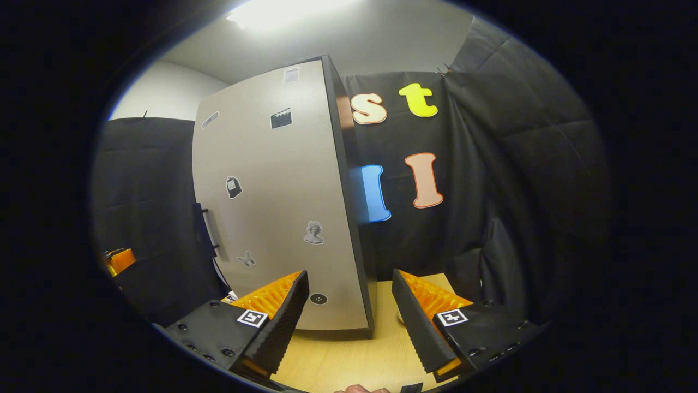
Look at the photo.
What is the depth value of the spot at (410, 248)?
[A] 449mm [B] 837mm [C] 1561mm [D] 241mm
B
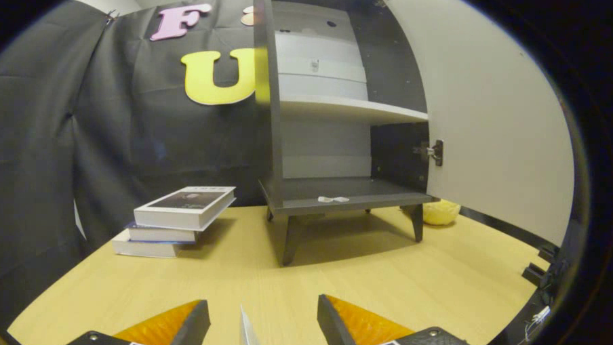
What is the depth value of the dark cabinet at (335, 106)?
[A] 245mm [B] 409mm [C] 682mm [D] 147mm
B
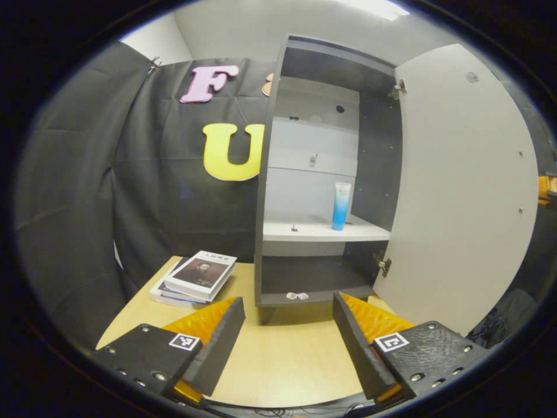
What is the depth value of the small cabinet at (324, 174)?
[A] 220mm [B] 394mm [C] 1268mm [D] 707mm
D
